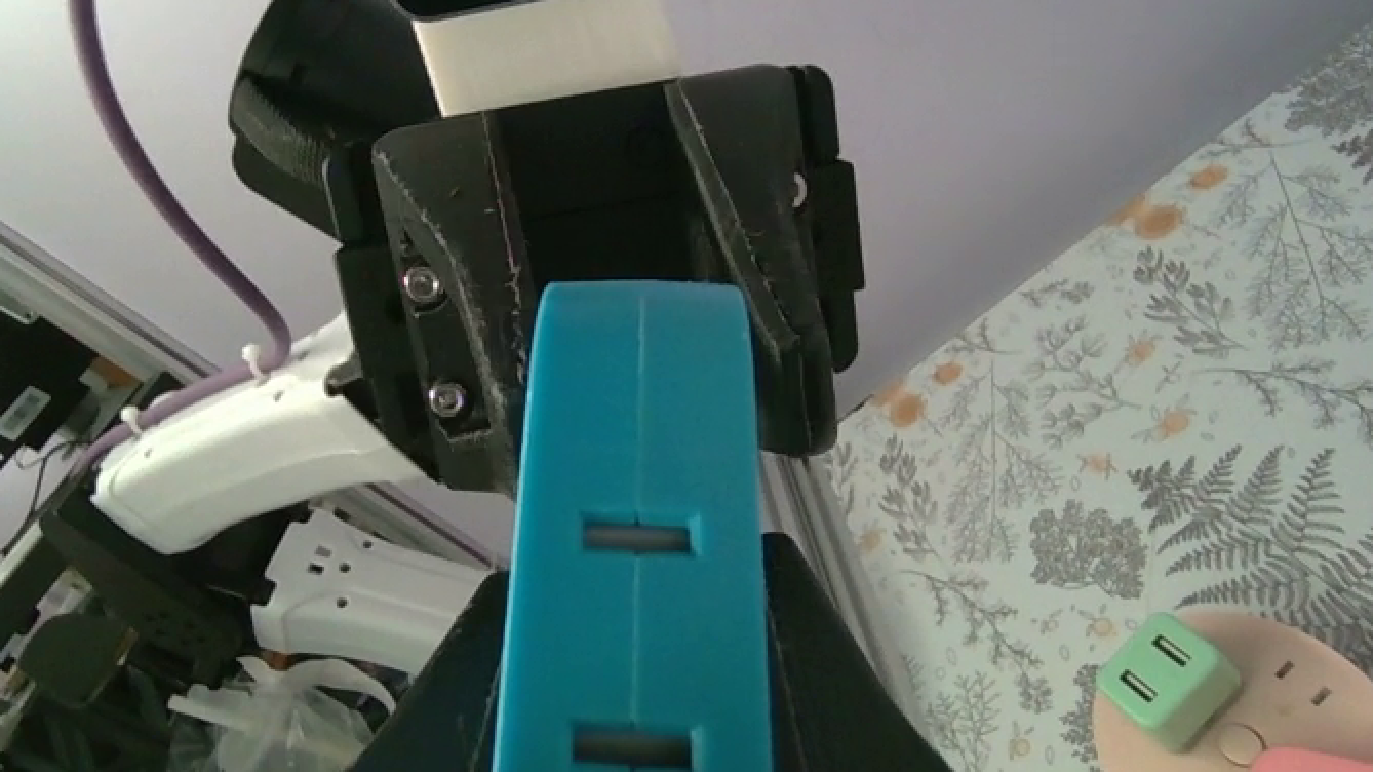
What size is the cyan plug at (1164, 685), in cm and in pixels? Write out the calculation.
Real size ≈ 3.9 cm
Endpoints: (1133, 720), (1205, 641)
Size in the image = sqrt((1205 - 1133)^2 + (720 - 641)^2) = 107 px
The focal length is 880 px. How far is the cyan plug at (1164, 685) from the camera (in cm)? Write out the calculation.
Depth = focal length * real size / size in the image = 880 * 3.9 / 107 = 32.1 cm
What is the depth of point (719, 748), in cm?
5.1
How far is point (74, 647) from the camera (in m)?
2.866
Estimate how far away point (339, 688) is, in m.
0.868
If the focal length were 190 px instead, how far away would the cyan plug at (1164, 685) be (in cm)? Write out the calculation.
Depth = focal length * real size / size in the image = 190 * 3.9 / 107 = 6.9 cm
